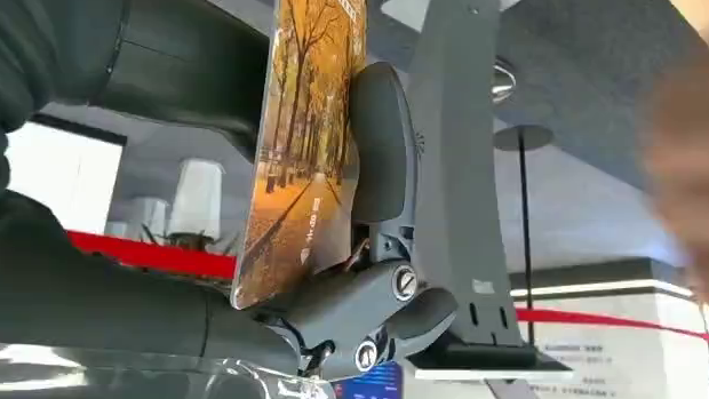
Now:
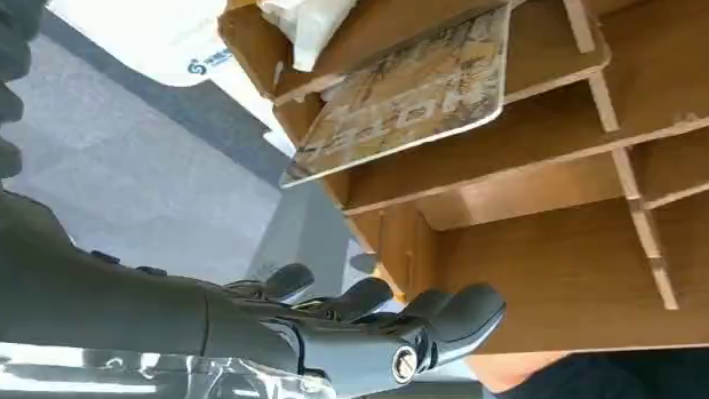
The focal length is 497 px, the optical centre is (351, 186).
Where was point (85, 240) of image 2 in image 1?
[232, 165]
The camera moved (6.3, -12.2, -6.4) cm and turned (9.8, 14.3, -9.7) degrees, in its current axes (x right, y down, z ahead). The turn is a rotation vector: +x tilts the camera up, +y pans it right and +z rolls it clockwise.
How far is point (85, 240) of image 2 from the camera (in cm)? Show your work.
Same point in image 1: (232, 165)
Lens distortion: small
Without the rotation = (232, 165) rotated by (-9.8, -14.3, 9.7) degrees = (87, 219)
Disparity in y = 219 − 240 = -21 px
Pixels from centre = 219 − 186 = 33 px
Depth = (focal length × move down − pixels from centre × move ahead) / disparity = (497 × (-12.2) − 33 × (-6.4)) / (-21) = (-6063.4 − (-211.2)) / (-21) = -5852.2 / (-21) = 278.7 cm
